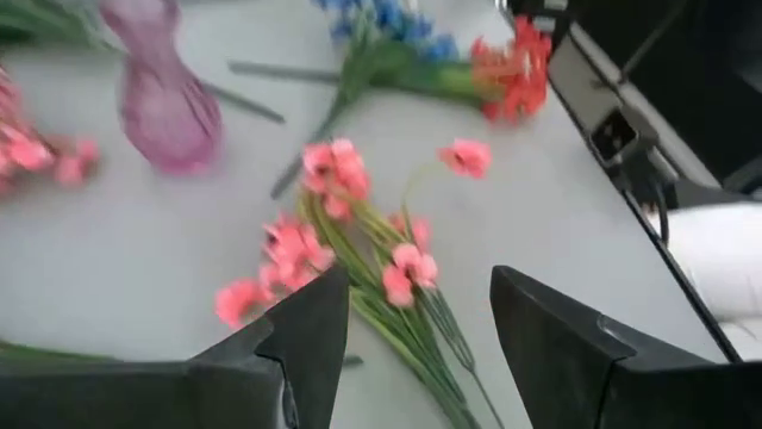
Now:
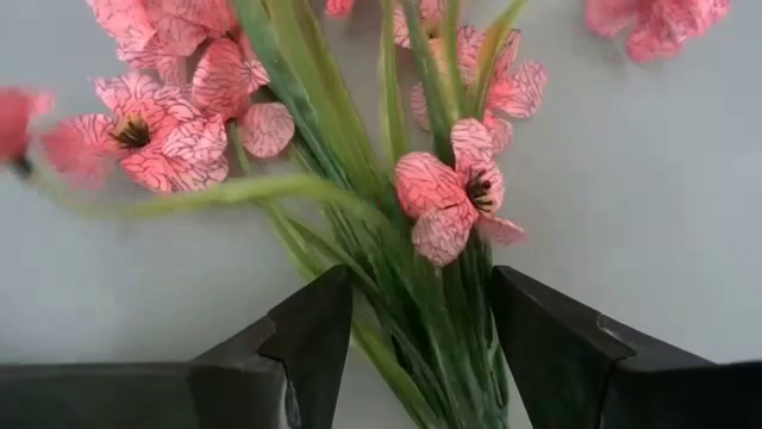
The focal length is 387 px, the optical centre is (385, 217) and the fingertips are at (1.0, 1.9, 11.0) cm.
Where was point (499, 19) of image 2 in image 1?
[402, 204]
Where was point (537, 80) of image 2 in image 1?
[429, 230]
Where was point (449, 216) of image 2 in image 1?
[400, 286]
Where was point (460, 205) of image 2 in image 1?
[404, 281]
